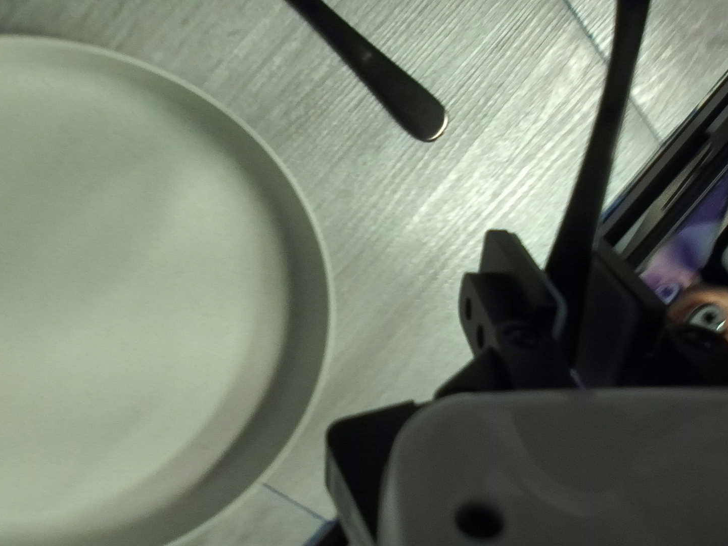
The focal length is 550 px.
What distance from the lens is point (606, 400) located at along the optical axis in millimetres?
83

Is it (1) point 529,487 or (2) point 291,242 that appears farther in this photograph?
(2) point 291,242

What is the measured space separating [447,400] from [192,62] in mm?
211

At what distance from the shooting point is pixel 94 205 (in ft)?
0.774

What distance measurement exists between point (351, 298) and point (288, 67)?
12.2 centimetres

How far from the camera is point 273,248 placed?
0.886ft

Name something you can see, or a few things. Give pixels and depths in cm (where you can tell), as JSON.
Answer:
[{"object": "dark utensil", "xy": [596, 167]}, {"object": "plate", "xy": [54, 283], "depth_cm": 23.9}]

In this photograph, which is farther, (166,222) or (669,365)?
(166,222)

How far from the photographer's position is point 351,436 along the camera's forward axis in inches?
4.01

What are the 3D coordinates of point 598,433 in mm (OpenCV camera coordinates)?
(32, 22, 78)

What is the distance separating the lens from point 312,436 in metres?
0.315

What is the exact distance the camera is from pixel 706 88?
345 mm

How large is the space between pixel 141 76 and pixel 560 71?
21.8 centimetres

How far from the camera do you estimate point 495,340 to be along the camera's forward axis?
11.6 centimetres

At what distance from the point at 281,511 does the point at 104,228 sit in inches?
7.65

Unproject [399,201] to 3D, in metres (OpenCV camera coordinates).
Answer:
(0.018, -0.038, 0.293)

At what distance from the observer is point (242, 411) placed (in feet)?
0.954

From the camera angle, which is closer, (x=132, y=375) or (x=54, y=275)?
(x=54, y=275)
